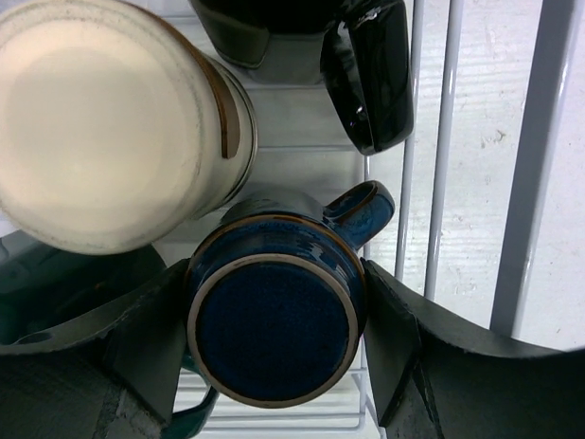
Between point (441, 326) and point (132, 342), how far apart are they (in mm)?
74

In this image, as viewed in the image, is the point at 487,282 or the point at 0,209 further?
the point at 487,282

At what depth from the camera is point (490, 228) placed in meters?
0.199

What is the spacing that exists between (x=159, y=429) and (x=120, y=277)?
66 millimetres

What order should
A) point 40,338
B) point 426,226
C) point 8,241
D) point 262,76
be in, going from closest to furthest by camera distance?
point 40,338, point 8,241, point 262,76, point 426,226

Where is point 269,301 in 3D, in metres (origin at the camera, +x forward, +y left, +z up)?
(0.103, 0.006, -0.023)

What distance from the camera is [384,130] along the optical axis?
0.119 meters

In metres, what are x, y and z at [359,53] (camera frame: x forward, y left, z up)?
(0.097, -0.018, 0.044)

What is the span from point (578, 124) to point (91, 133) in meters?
0.215

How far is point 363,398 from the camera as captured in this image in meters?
0.233

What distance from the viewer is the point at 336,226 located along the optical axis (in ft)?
0.449

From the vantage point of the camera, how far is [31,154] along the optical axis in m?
0.092

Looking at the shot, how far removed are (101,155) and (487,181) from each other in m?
0.181

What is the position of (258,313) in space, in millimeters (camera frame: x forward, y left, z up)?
(104, 9, -27)

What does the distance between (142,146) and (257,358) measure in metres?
0.066

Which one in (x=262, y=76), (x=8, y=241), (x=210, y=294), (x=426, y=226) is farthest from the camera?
(x=426, y=226)

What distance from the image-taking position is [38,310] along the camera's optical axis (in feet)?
0.374

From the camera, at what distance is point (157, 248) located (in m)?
0.207

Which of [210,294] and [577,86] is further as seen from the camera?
[577,86]

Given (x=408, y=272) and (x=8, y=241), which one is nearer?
(x=8, y=241)

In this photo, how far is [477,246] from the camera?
20.2 cm

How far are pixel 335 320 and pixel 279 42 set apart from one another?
7.9cm

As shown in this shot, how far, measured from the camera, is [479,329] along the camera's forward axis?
0.078m
